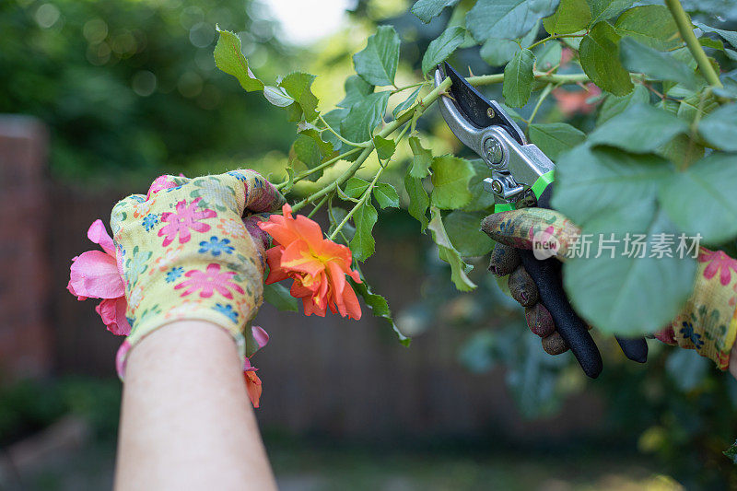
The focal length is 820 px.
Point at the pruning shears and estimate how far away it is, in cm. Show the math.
Position in the image: (518, 192)
Edge pixels: (446, 63), (601, 369)
Apparent size = √((601 − 446)² + (369 − 63)²) = 343 px
Actual size ≈ 21.1 cm
Depth = focal length × actual size / apparent size = 820 × 21.1 / 343 = 50.4 cm
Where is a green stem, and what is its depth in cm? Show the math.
Position in the image: (384, 134)
Edge pixels: (294, 210), (449, 79)
Apparent size = √((449 − 294)² + (210 − 79)²) = 203 px
Actual size ≈ 12.4 cm
Depth = focal length × actual size / apparent size = 820 × 12.4 / 203 = 50.1 cm
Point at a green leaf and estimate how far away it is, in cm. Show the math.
Position in the image: (630, 278)
Edge pixels: (582, 316), (677, 232)
Apparent size = √((677 − 582)² + (316 − 232)²) = 127 px
Actual size ≈ 5.3 cm
Depth = focal length × actual size / apparent size = 820 × 5.3 / 127 = 34.2 cm
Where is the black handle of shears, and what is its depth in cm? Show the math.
Position in the image: (566, 310)
Edge pixels: (538, 200), (601, 371)
Apparent size = √((601 − 538)² + (371 − 200)²) = 182 px
Actual size ≈ 10.9 cm
Depth = focal length × actual size / apparent size = 820 × 10.9 / 182 = 49.1 cm
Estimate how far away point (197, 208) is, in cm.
47.0
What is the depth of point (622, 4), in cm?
46.5
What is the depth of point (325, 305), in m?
0.47
